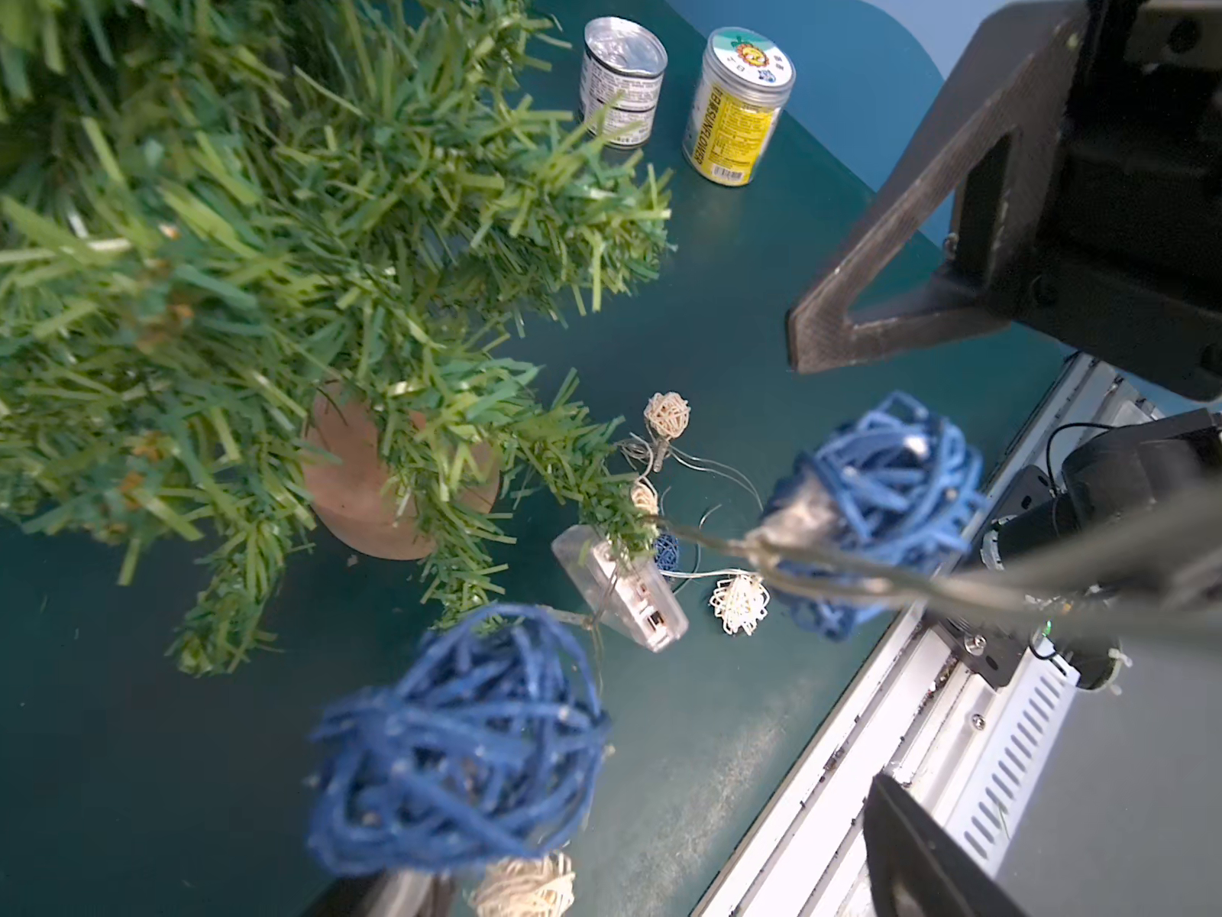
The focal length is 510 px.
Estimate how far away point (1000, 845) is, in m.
0.32
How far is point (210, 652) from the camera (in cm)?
14.1
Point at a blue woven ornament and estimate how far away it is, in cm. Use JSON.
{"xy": [457, 778], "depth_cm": 6.4}
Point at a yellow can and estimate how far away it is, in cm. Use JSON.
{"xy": [748, 74], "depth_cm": 45.4}
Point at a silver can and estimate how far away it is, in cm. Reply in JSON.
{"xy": [625, 59], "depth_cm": 44.8}
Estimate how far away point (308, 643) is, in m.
0.27
